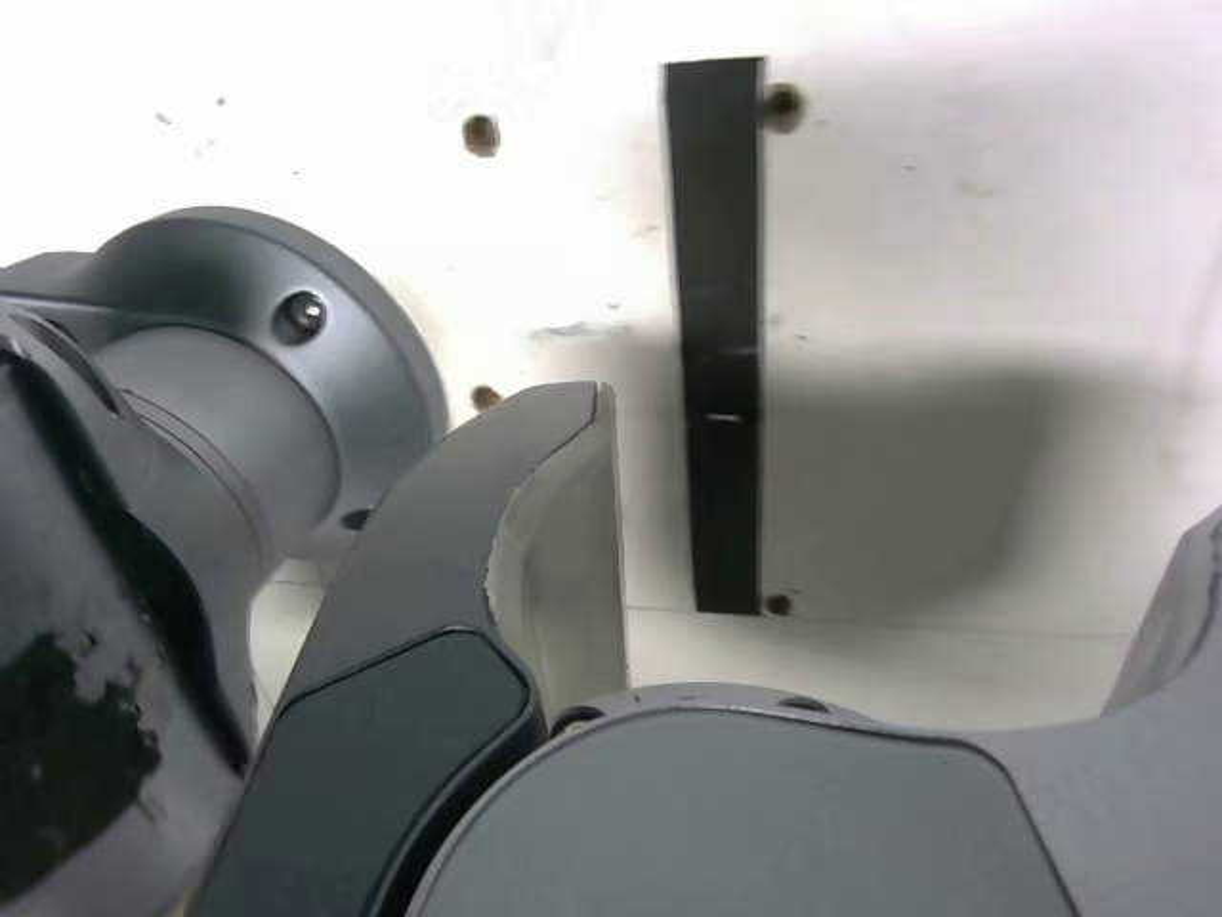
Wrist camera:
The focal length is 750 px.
* **the thin black strip aperture needed:** 1.8 centimeters
* **camera depth of the thin black strip:** 14.9 centimeters
